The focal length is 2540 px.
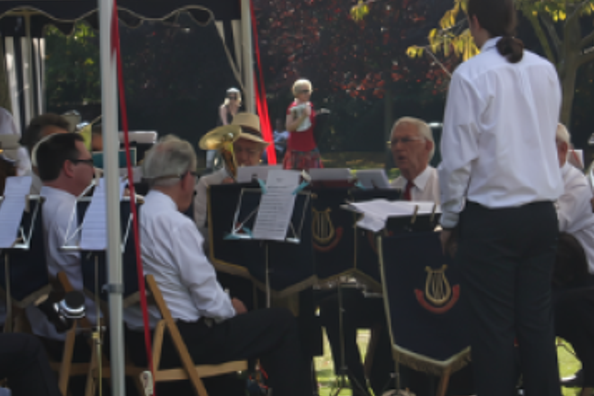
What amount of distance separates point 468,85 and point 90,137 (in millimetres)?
8894

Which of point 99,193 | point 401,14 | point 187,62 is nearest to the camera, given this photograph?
point 99,193

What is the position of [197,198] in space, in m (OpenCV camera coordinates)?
(-0.51, 0.00, 12.91)

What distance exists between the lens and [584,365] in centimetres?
1162

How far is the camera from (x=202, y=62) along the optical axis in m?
59.3

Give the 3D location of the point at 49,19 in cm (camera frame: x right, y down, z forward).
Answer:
(-196, -142, 2000)

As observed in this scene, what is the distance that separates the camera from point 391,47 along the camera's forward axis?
2021 inches

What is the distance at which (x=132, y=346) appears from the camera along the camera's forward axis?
11.0 metres

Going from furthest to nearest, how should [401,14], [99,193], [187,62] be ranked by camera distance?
[187,62], [401,14], [99,193]

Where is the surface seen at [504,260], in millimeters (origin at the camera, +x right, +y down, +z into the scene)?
(827, 248, 10137)

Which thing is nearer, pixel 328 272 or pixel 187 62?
pixel 328 272

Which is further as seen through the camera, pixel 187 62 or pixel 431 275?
pixel 187 62

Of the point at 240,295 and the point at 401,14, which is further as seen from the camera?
the point at 401,14

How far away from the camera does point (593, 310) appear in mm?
11521

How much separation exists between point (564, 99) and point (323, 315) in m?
20.5

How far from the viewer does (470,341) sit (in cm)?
1063

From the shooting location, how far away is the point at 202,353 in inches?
420

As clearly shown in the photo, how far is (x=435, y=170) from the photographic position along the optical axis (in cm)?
1299

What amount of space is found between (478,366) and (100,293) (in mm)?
1819

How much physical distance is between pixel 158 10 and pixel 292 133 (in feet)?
47.1

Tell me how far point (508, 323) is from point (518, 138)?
77cm

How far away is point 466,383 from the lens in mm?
12010

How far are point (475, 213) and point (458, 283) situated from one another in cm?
91
